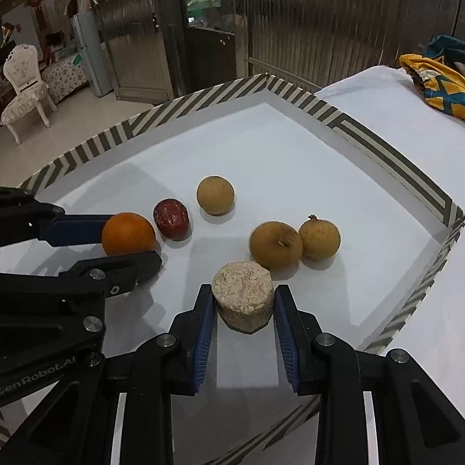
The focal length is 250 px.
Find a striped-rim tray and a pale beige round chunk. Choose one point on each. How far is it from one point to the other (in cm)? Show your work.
Striped-rim tray: at (391, 153), depth ≈ 15.4 cm
Pale beige round chunk: at (243, 293), depth ≈ 11.1 cm
Difference across the image ≈ 14.1 cm
Depth difference = 15.4 − 11.1 = 4.3 cm
Distance = √(difference across the image² + depth difference²) = √(14.1² + 4.3²) = 14.7 cm
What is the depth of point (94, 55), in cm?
161.0
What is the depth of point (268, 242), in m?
0.12
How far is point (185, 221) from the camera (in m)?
0.14
